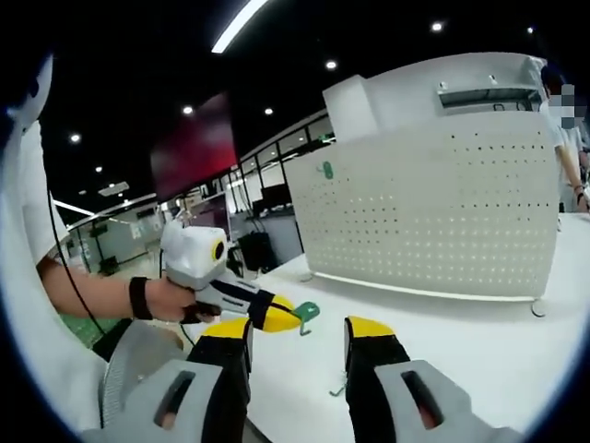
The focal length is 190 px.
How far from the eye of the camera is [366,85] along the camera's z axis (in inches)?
86.68

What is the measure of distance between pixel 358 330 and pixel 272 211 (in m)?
3.02

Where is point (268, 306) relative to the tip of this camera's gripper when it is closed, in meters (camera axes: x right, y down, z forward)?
(-0.047, 0.039, 0.091)

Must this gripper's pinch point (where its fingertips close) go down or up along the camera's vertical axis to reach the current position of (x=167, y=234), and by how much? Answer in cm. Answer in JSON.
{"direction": "up", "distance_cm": 4.7}

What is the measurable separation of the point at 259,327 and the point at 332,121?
3.10 metres

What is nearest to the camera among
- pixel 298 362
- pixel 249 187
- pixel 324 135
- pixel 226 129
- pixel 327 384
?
pixel 327 384

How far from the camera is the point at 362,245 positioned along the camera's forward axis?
18.55 inches

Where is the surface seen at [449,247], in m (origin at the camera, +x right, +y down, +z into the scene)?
(0.306, 0.040, 0.307)

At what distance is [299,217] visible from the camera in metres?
0.62

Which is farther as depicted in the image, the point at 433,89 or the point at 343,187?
the point at 433,89

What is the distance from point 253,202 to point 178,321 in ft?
9.63

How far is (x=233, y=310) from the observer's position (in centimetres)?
19.5

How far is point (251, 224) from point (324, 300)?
8.489 ft

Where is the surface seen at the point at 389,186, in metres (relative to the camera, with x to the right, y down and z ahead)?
(0.192, -0.087, 0.374)

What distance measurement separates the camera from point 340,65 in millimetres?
2288

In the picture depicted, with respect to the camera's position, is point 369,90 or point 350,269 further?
point 369,90

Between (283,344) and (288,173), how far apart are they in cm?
47.3

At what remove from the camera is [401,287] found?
416 millimetres

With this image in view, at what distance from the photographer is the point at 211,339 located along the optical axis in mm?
77

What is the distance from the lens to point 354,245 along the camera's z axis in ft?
1.61

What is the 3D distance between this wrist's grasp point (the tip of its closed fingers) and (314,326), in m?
0.31

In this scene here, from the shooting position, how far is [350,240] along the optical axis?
19.54 inches

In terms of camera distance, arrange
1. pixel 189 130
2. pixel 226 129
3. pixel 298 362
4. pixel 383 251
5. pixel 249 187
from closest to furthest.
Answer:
pixel 298 362 < pixel 383 251 < pixel 226 129 < pixel 189 130 < pixel 249 187

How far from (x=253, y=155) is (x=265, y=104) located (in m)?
2.18

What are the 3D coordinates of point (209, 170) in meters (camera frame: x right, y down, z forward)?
(-0.363, -0.236, 0.715)

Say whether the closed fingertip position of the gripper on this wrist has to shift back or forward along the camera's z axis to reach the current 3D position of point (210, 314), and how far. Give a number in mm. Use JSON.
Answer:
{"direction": "forward", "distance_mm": 85}
